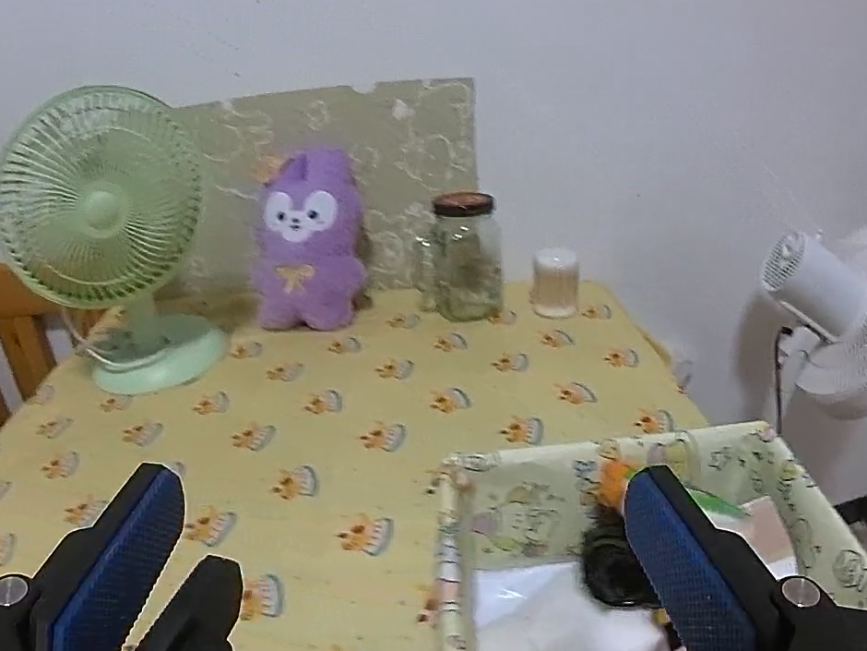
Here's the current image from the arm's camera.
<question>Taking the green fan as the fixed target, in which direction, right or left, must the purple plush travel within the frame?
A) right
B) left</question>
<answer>B</answer>
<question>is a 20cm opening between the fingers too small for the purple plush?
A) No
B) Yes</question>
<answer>A</answer>
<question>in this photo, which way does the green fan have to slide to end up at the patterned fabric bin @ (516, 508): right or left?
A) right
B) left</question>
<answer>A</answer>
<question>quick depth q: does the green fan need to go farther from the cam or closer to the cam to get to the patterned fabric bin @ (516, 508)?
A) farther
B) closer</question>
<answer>B</answer>
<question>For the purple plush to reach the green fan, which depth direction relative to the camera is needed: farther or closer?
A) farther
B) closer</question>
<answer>B</answer>
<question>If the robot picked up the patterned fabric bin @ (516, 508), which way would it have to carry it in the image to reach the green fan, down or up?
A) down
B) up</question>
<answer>B</answer>
